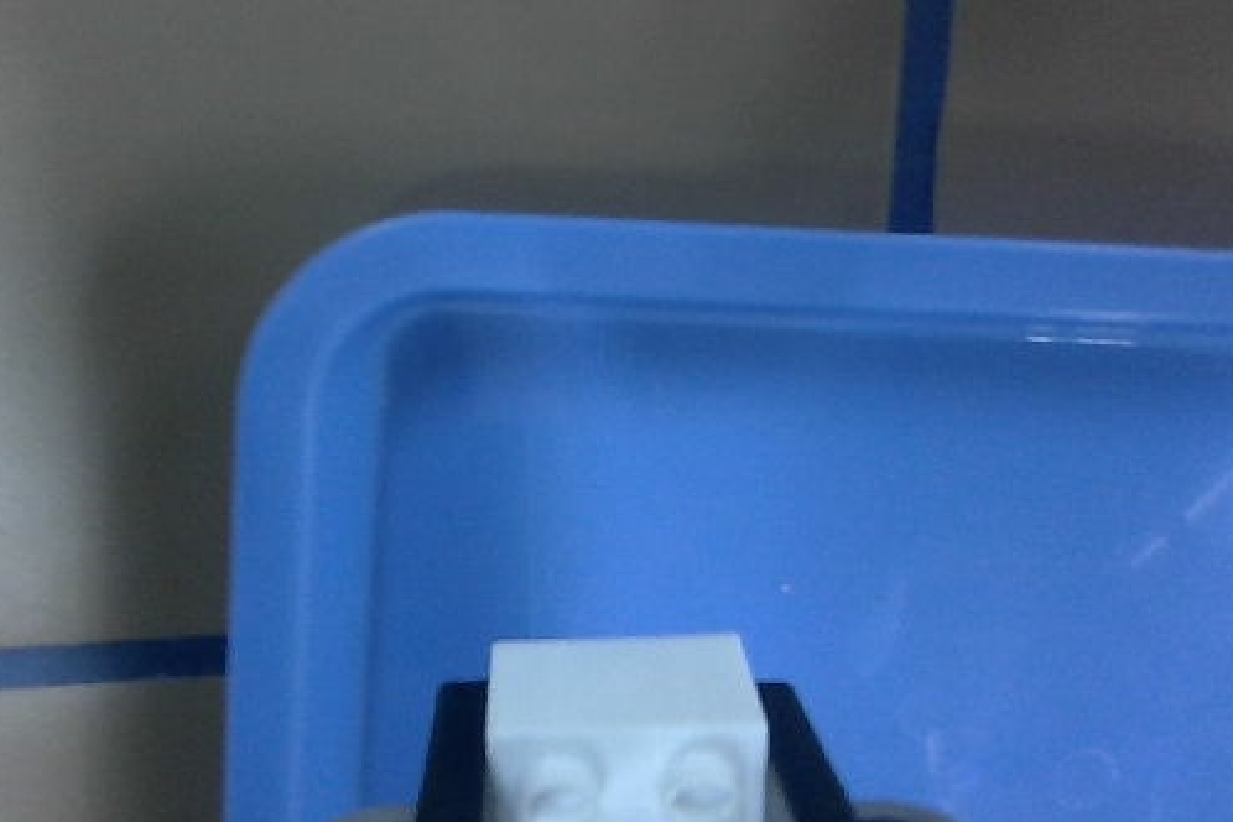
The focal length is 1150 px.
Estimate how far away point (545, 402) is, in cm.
24.5
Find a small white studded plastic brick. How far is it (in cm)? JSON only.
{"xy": [625, 744], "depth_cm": 13.4}
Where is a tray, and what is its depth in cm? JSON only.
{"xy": [981, 486], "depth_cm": 25.9}
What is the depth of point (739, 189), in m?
0.239
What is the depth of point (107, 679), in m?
0.254
